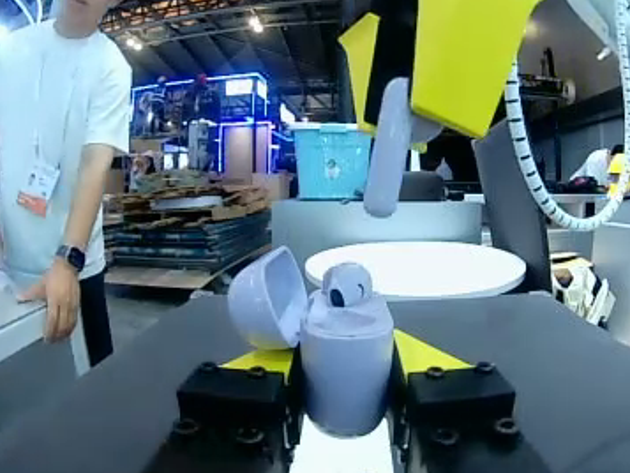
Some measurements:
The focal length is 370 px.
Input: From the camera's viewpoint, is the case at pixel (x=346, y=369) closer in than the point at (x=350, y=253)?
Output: Yes.
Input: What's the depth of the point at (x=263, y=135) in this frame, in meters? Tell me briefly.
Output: From the lens, the point at (x=263, y=135) is about 5.83 m away.
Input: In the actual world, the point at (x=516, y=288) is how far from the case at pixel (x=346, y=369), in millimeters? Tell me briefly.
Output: The distance from the point at (x=516, y=288) to the case at pixel (x=346, y=369) is 1043 mm.
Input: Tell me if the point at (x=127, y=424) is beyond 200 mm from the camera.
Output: Yes.
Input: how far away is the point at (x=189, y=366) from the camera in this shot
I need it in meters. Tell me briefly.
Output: From the lens, the point at (x=189, y=366) is about 0.42 m away.
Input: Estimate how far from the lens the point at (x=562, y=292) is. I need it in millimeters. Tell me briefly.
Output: From the lens, the point at (x=562, y=292) is about 1159 mm away.
